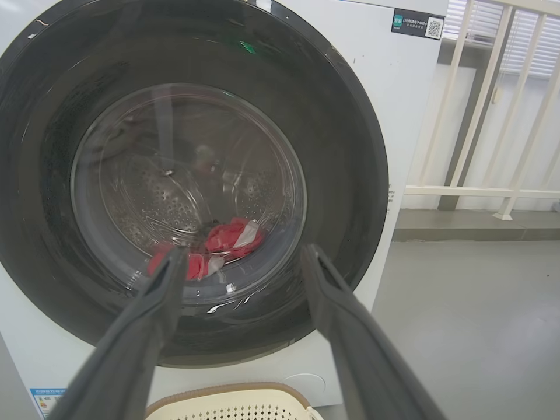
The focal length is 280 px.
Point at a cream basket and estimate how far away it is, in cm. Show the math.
Location: (237, 403)
Edge pixels: (158, 400), (307, 400)
Apparent span = 307 - 158 = 149 px
Actual span ≈ 23.4 cm
Distance = focal length × actual span / apparent span = 280 × 23.4 / 149 = 44.0 cm
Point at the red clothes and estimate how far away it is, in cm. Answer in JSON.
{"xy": [231, 235], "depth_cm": 47.6}
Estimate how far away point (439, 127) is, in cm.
126.7
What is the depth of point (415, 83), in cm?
33.3
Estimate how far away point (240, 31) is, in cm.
25.9
